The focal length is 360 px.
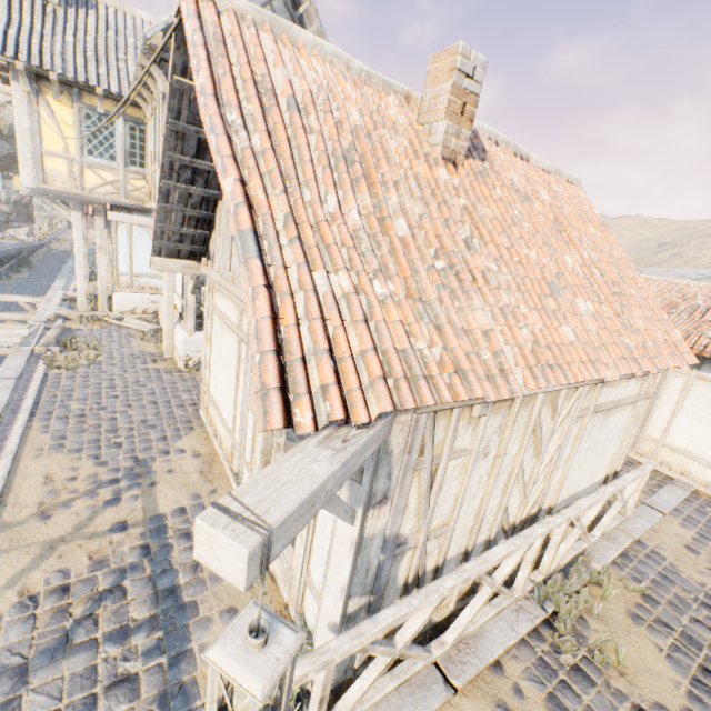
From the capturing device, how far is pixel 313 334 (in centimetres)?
223

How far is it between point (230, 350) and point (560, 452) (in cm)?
493

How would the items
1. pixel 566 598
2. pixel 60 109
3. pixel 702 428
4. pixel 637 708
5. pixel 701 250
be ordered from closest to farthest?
pixel 637 708 → pixel 566 598 → pixel 702 428 → pixel 60 109 → pixel 701 250

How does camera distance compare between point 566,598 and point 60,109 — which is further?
point 60,109

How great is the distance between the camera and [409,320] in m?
2.76

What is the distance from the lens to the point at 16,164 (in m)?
41.2

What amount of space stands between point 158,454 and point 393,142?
599cm

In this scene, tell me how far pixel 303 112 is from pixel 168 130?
2158 mm

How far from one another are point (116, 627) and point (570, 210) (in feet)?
28.4

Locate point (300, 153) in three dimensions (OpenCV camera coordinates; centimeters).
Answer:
(-47, -172, 303)

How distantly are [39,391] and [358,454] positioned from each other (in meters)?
8.54

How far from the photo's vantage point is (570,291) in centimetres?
478

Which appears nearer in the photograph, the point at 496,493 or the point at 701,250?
the point at 496,493

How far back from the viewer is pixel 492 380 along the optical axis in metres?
3.05

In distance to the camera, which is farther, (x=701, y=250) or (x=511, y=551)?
(x=701, y=250)

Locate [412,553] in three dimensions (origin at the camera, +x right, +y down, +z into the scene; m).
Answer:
(0.53, 1.85, 3.32)

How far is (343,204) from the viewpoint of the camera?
3049 millimetres

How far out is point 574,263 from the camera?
529cm

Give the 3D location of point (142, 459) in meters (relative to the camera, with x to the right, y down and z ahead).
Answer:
(-3.55, 1.73, 5.93)

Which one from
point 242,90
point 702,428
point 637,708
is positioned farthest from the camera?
point 702,428

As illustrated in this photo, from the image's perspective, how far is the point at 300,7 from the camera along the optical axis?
836 centimetres

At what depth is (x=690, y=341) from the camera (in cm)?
756

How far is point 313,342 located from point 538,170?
6433 mm
